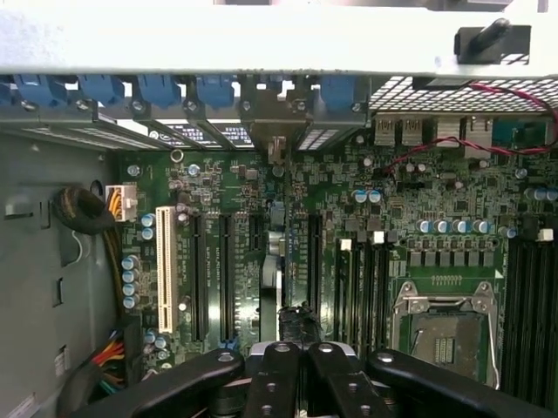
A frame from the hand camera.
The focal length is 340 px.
<question>Estimate how far from the lens the spot at (389, 68) is.
A: 0.124 m B: 0.177 m C: 0.087 m</question>
<answer>C</answer>
<question>Is the spot at (370, 66) more remote from the camera than the spot at (428, 273)?
A: Yes B: No</question>
<answer>B</answer>
<question>Depth to the spot at (73, 264), please.
A: 0.197 m B: 0.350 m</question>
<answer>A</answer>
<question>How far away from the viewer does the spot at (355, 172) sit?
A: 0.488 m B: 0.998 m C: 0.238 m</question>
<answer>C</answer>
<question>depth of the spot at (518, 316)
A: 0.129 m B: 0.246 m</question>
<answer>B</answer>
<question>I want to know how far the spot at (98, 337) is from the camera.
A: 0.382 m B: 0.222 m</question>
<answer>B</answer>
<question>Estimate the distance that separates the spot at (98, 337) and the spot at (355, 172).
A: 0.419 m B: 0.099 m C: 0.204 m D: 0.862 m</question>
<answer>C</answer>
